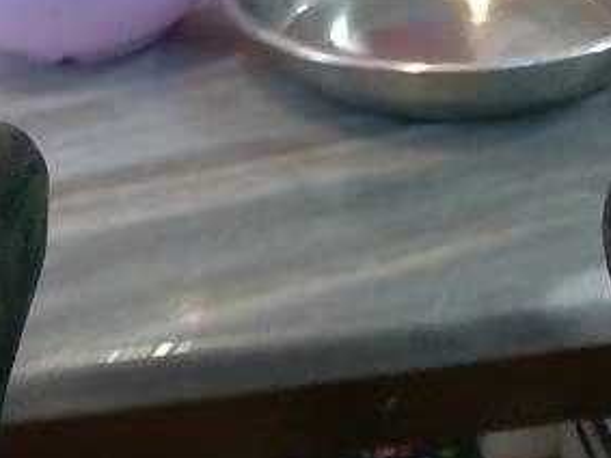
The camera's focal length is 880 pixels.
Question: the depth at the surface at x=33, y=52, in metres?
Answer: about 0.309 m

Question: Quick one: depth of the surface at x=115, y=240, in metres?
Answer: about 0.244 m

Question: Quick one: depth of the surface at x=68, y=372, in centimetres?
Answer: about 21.2 cm

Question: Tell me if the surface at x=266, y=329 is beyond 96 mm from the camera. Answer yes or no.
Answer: yes

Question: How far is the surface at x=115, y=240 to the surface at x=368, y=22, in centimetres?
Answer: about 13.3 cm

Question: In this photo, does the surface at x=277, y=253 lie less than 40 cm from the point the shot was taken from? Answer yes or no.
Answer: yes

